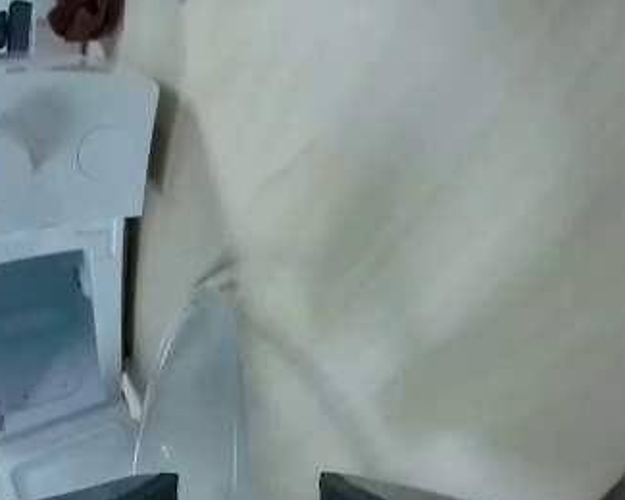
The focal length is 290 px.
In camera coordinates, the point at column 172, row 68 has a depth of 18.6 cm.
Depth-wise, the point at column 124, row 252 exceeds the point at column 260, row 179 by 10.5 cm.
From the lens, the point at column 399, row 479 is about 10.0 cm away.
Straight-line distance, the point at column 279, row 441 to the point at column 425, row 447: 9.1 cm.
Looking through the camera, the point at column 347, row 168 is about 11.3 cm away.
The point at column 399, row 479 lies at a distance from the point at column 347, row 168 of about 12.8 cm.
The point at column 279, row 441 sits 14.6 cm from the camera.
